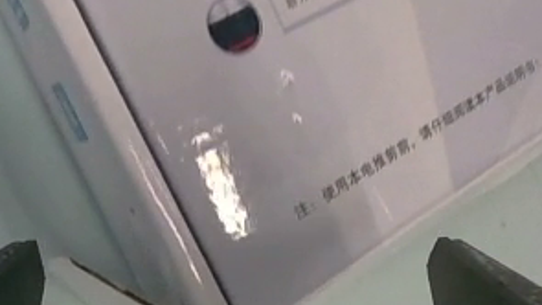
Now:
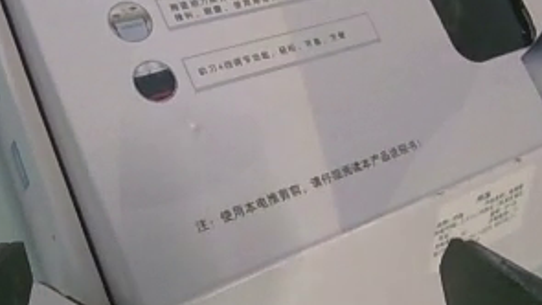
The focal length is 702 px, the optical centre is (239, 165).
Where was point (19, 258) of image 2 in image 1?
on the gripper
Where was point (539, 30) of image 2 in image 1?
out of view
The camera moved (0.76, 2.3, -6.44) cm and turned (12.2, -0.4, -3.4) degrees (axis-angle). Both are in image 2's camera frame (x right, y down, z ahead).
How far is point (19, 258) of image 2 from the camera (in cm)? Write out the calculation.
Match in image 1: it moves with the camera, so can't triangulate
Depth by eye: about 14.1 cm
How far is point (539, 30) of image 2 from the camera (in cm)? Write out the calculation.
Match in image 1: out of view, so can't triangulate
Depth by eye: about 25.1 cm
